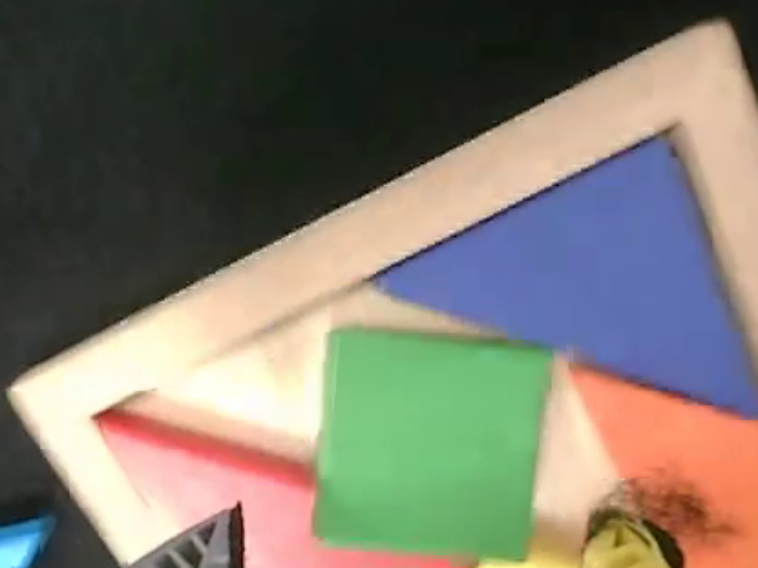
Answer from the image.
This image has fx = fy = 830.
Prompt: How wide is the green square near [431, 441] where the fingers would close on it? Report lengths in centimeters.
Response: 3.4 cm.

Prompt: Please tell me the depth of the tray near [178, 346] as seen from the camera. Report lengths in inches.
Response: 5.3 in.

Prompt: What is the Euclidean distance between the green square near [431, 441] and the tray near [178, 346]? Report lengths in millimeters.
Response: 43 mm.

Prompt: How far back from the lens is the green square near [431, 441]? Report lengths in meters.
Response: 0.132 m.

